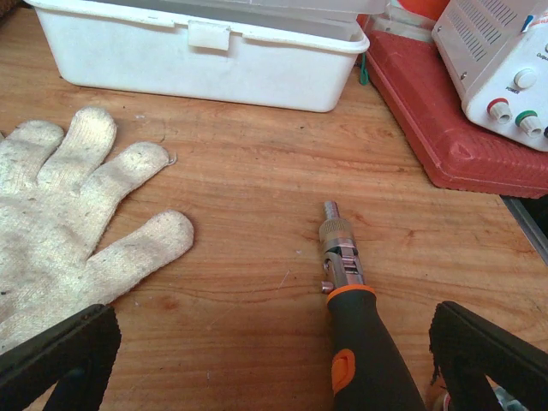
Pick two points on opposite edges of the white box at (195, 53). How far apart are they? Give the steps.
Actual size ≈ 24.6 cm
Edges: (48, 40), (351, 68)
Size in pixels = √((351 - 48)² + (68 - 40)²) = 304 px
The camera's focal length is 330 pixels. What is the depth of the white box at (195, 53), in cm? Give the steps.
Distance = focal length · actual size / size in pixels = 330 · 24.6 / 304 = 26.7 cm
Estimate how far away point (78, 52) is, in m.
0.260
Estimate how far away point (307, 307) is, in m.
0.187
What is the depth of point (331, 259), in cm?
19.2
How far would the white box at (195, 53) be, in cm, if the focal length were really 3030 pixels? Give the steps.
Distance = focal length · actual size / size in pixels = 3030 · 24.6 / 304 = 245.2 cm
